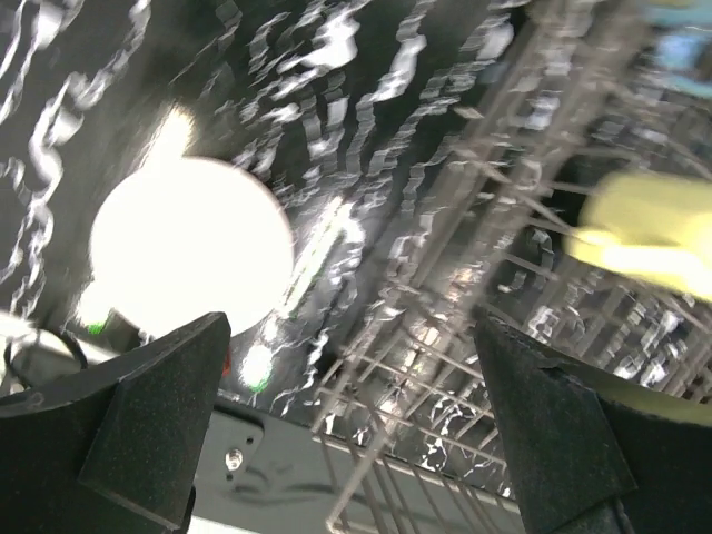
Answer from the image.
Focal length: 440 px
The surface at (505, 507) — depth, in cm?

47.5 centimetres.

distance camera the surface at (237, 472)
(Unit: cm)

38.5 centimetres.

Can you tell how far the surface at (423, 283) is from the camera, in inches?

15.1 inches.

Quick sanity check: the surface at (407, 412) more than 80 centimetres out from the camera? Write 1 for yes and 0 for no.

0

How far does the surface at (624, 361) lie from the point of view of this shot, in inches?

18.2 inches.

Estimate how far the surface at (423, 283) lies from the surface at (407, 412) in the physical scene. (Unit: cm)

13.0 centimetres.

